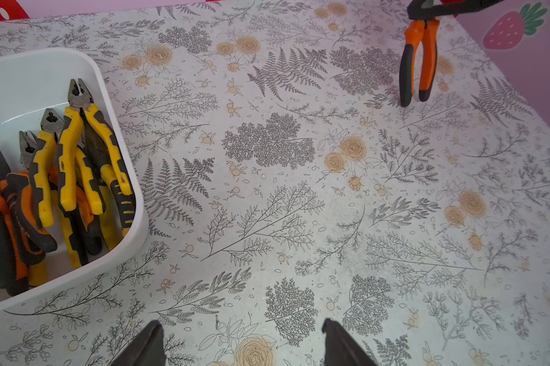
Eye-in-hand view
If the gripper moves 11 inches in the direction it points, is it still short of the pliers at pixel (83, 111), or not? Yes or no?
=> no
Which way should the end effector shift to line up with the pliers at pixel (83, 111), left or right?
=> left
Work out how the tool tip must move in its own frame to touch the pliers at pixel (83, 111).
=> 7.3 inches left / 2.1 inches up / 8.2 inches forward
